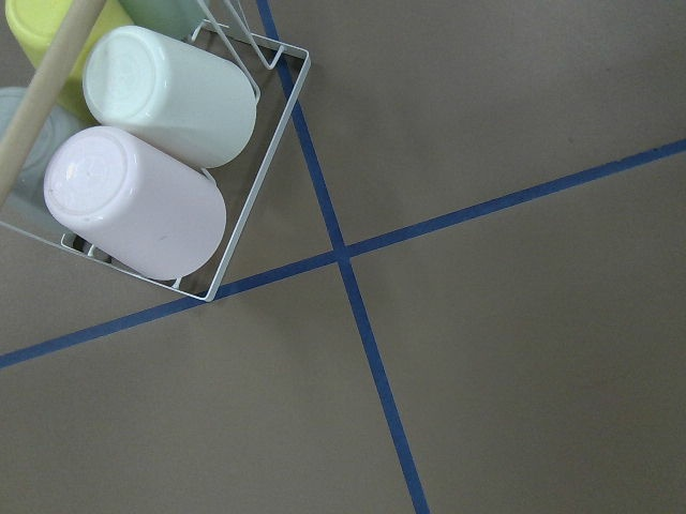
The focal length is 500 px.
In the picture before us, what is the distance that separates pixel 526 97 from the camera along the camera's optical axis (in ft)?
1.35

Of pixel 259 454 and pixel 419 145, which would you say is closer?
pixel 259 454

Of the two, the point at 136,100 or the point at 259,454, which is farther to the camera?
the point at 259,454

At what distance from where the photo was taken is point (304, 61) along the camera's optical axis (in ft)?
1.40

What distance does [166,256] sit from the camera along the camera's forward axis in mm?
289

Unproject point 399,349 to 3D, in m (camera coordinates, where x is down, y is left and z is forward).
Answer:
(0.069, -0.043, 0.383)

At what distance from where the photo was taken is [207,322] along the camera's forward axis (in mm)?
397

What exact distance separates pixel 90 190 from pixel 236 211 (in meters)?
0.17

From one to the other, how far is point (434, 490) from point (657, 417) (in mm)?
171

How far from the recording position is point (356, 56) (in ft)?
1.41

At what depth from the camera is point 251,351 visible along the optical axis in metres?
0.39

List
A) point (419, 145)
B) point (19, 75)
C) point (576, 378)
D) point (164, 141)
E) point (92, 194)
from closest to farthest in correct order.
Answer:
point (92, 194) < point (164, 141) < point (576, 378) < point (419, 145) < point (19, 75)

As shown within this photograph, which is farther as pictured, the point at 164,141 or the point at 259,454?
the point at 259,454

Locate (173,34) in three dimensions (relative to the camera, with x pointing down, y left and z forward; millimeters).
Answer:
(-157, 119, 347)

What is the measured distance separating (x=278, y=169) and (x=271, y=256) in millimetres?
74

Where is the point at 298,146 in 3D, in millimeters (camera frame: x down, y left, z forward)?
(-96, 38, 419)

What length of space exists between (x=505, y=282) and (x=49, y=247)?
1.230 ft

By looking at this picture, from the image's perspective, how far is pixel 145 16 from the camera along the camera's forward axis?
32.3cm

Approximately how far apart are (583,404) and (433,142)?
232 millimetres

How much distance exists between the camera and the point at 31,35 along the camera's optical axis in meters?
0.27

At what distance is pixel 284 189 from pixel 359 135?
77mm

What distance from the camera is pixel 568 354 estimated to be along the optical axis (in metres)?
0.37

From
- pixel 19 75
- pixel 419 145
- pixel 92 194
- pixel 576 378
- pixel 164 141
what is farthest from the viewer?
pixel 19 75
